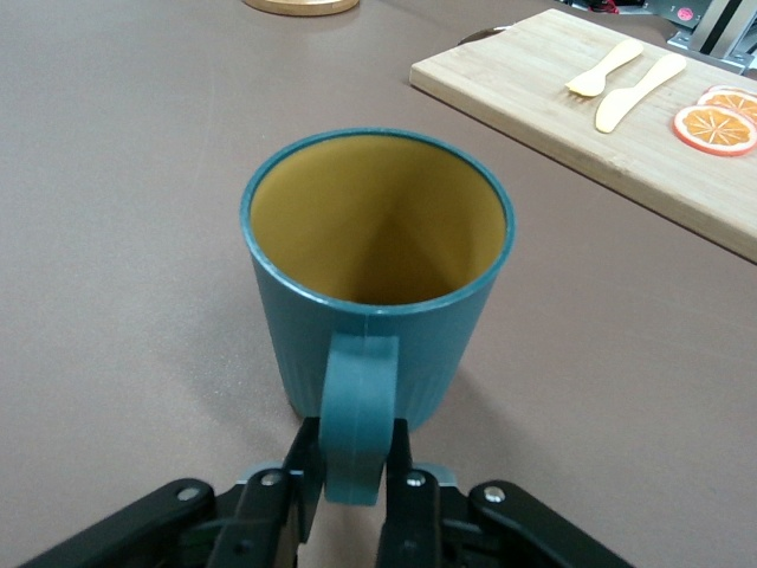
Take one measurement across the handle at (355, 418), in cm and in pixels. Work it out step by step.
Physical size ≈ 1.7 cm
Edge pixels: (321, 416), (393, 422)
Size in pixels = √((393 − 321)² + (422 − 416)²) = 72 px
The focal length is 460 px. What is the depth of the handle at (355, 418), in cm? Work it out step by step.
Depth = focal length × physical size / size in pixels = 460 × 1.7 / 72 = 10.9 cm
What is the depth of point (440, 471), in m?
0.16
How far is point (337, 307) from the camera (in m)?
0.11
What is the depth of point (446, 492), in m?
0.12
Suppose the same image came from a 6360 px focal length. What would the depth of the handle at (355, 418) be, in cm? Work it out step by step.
Depth = focal length × physical size / size in pixels = 6360 × 1.7 / 72 = 150.2 cm
